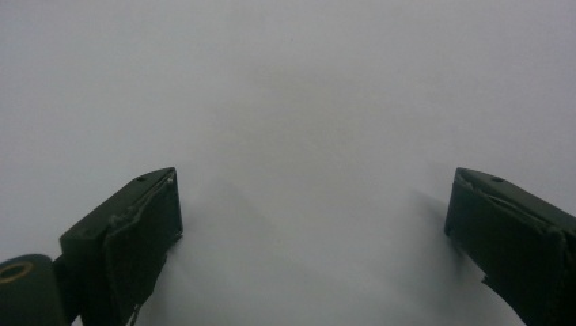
Q: Which is closer: the surface at (503, 48), the surface at (341, 150)?
A: surface at (341, 150)
Q: Along the viewing direction, how far away is the surface at (468, 33)? (in metres)
A: 0.146
Q: In this picture, how far from the camera is the surface at (262, 45)? (in metres)
A: 0.143
Q: How far into the scene is the surface at (283, 122), counting from the camera? (in metres)
A: 0.124
Q: depth of the surface at (542, 178)
(in metres)
A: 0.110
Q: What's the distance to the surface at (213, 311) from the camera position? (in metres)
A: 0.095
Q: Checking: how far is the surface at (283, 122) from the surface at (542, 178)? (in metres)
A: 0.101
Q: Checking: how far is the surface at (341, 150) from the surface at (213, 311)? (in metres)
A: 0.074
